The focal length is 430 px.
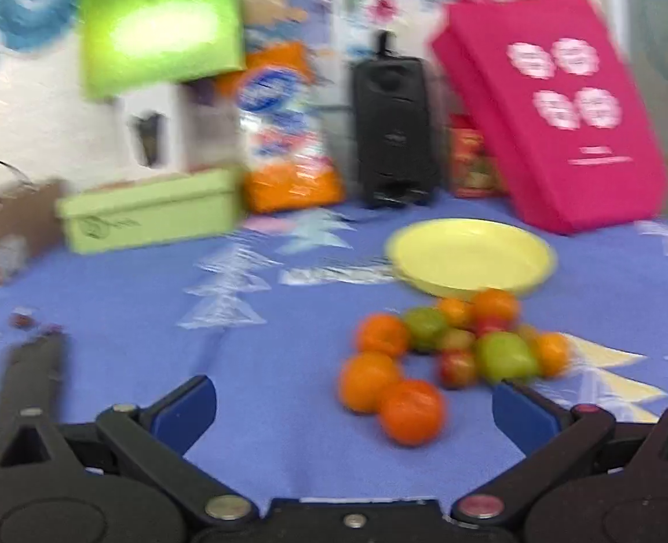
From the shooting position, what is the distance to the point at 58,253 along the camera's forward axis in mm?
620

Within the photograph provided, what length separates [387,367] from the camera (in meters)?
0.28

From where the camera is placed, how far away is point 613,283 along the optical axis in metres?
0.40

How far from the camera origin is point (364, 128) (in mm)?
606

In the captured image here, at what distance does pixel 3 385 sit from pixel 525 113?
70.8 cm

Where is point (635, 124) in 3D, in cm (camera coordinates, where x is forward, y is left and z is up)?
(55.5, -49.3, 24.5)

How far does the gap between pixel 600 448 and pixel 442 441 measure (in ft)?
0.63

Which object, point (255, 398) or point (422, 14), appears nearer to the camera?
point (255, 398)

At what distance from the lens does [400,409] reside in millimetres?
250

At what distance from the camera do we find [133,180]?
613 millimetres

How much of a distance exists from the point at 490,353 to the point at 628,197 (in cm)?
45.6

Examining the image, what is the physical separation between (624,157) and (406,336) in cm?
51.2

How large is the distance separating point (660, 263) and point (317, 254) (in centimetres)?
43.6

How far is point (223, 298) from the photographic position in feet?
1.45

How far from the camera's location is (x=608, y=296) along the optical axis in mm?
377

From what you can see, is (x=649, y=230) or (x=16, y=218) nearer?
(x=649, y=230)

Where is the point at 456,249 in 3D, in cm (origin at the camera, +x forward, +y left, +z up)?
(51.1, -14.9, 2.7)

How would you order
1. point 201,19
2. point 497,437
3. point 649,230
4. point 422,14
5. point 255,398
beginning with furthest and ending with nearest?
point 422,14, point 201,19, point 649,230, point 255,398, point 497,437

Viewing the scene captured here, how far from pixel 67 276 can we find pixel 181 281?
8.18 inches

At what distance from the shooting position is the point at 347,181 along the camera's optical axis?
75.4 centimetres

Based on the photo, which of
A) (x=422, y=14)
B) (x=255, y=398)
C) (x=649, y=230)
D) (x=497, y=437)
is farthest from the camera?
(x=422, y=14)

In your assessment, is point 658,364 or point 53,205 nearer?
point 658,364

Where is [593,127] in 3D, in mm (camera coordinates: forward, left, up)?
(561, -403, 228)
